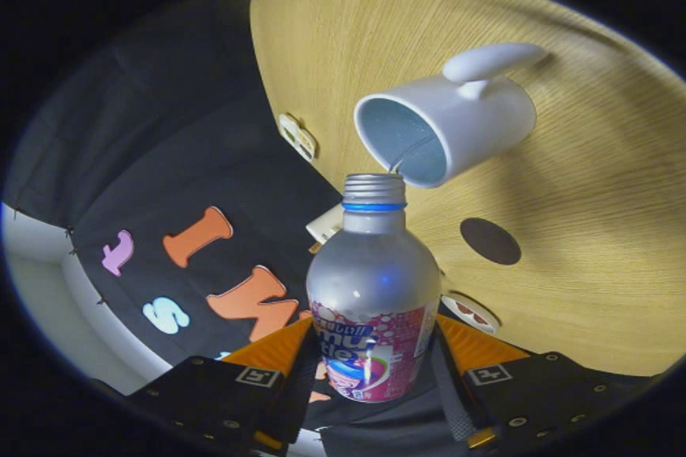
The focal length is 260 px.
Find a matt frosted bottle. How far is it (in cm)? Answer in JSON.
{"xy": [373, 283], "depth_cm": 9.3}
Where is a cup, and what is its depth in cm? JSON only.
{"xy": [461, 122], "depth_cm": 10.9}
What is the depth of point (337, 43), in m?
0.221
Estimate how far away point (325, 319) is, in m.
0.100
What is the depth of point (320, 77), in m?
0.308
